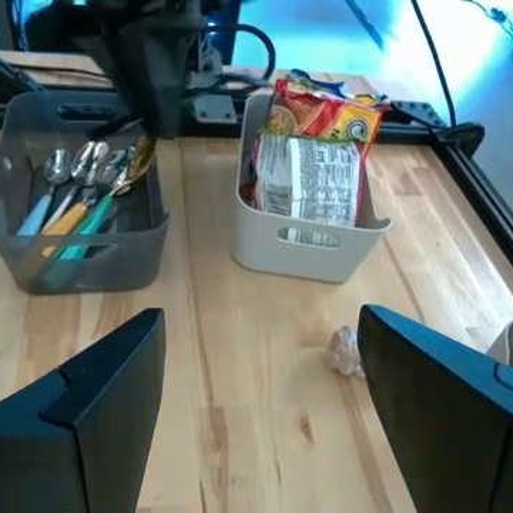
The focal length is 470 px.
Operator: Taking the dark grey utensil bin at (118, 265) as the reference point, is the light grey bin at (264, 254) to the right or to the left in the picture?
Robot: right
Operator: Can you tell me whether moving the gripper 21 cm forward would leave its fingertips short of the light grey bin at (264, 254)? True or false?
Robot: True
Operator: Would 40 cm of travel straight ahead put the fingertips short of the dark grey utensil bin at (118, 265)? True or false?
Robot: False
